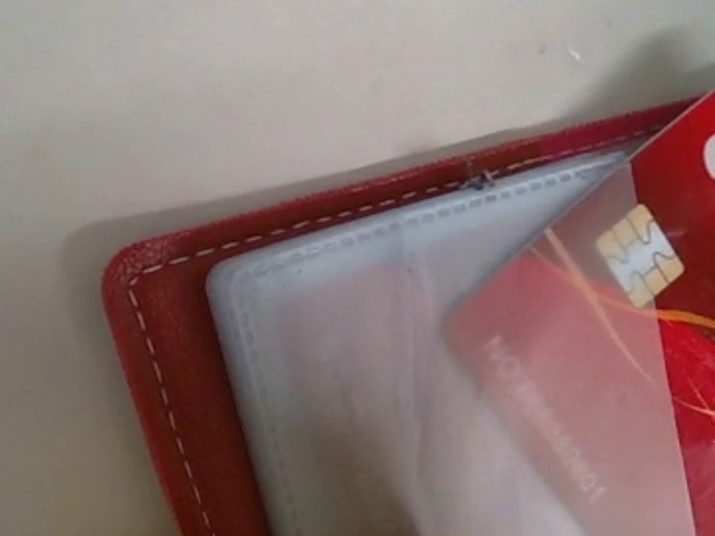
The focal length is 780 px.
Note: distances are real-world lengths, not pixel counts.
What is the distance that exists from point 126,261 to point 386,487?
1.56 inches

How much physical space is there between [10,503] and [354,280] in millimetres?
46

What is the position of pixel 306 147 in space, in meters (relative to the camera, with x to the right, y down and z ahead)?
(-0.006, -0.014, 0.094)

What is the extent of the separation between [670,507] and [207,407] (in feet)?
0.204

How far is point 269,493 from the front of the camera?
0.285 feet

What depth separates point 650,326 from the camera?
100 mm

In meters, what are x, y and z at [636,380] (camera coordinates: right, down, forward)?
(0.035, 0.014, 0.100)

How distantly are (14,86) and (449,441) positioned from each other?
2.50 inches

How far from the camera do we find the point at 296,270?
85 mm

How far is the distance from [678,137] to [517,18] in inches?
0.99

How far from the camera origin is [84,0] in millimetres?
85

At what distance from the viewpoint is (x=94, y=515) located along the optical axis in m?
0.088

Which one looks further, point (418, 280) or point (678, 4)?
point (678, 4)

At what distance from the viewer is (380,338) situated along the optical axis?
0.291ft

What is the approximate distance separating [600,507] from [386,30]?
66 millimetres

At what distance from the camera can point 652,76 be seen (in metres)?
0.111

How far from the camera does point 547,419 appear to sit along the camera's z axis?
97 mm

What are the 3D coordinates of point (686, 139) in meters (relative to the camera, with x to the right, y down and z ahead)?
(0.040, -0.016, 0.099)

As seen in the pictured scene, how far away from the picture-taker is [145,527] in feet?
0.297

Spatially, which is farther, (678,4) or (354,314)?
(678,4)
